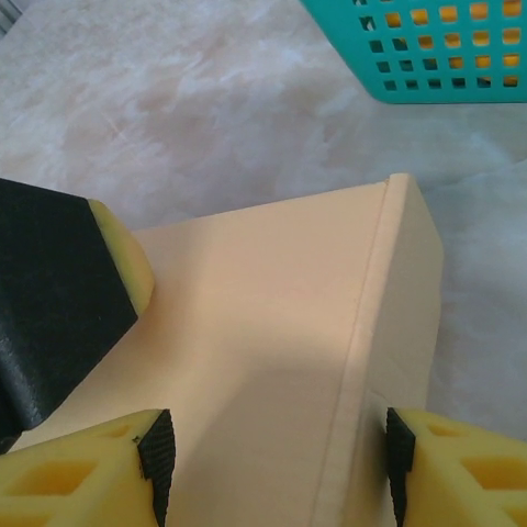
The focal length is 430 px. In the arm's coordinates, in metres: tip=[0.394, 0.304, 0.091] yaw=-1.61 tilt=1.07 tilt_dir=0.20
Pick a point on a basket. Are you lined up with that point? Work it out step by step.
Basket: pixel (411, 49)
Where the gripper would land if lowered vertically: (292, 438)
Error right in the picture ≈ 0.051 m
Error up in the picture ≈ 0.156 m
Picture right, in the arm's axes = (cos(yaw), sin(yaw)) = (cos(-1.61), sin(-1.61)) = (-0.039, -0.999)
Picture up, in the arm's axes = (-sin(yaw), cos(yaw)) = (0.999, -0.039)
Move = error right × picture right + error up × picture up = 0.051 × (-0.039, -0.999) + 0.156 × (0.999, -0.039) = (0.154, -0.057) m
Target = tip + move = (0.394, 0.304) + (0.154, -0.057) = (0.548, 0.247) m
Distance to move = √(0.154² + (-0.057)²) = 0.164 m
Lined up (within 0.02 m)? 0.164 ≥ 0.02, so no
